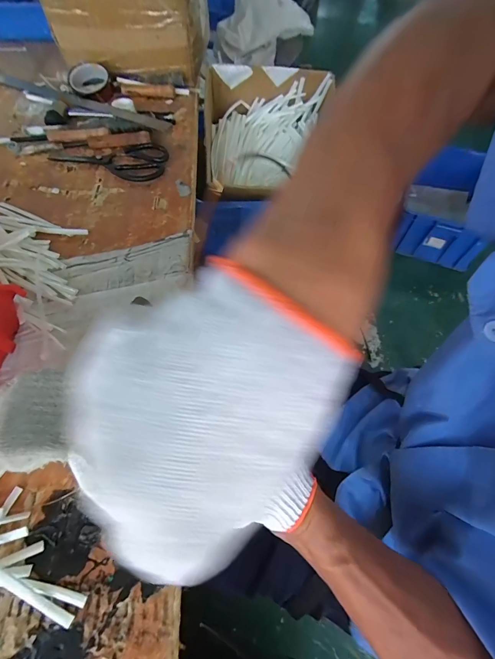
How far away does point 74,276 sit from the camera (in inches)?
18.12

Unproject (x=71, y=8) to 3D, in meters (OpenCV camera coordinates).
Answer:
(-0.409, -0.748, 0.703)

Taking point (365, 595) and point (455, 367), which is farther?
point (455, 367)

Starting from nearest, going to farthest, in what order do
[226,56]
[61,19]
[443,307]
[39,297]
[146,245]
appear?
[39,297] < [146,245] < [61,19] < [443,307] < [226,56]

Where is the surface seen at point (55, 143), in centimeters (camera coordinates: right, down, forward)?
(-40.4, -39.2, 63.6)

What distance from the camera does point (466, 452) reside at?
0.290 m

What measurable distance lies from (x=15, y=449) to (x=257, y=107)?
1022 millimetres

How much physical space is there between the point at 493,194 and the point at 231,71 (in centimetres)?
86.5

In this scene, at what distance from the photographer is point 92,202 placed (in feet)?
1.819

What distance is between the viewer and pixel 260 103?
35.11 inches

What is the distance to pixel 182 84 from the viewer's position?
773 mm

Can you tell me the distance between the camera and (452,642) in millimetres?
224

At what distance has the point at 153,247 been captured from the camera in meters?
0.496

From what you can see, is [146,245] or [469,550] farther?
[146,245]

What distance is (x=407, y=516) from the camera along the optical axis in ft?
1.100

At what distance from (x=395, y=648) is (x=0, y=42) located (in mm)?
1597

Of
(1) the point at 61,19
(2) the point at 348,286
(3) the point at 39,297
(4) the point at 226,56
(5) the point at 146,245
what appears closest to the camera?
(2) the point at 348,286

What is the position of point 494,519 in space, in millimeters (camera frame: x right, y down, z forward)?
(182, 140, 222)

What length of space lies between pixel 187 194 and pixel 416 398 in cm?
50.0

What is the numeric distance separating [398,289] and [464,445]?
52.66 inches

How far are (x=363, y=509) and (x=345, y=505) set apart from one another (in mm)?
23

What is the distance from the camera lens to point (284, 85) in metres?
0.848

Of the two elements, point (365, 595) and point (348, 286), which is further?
point (365, 595)
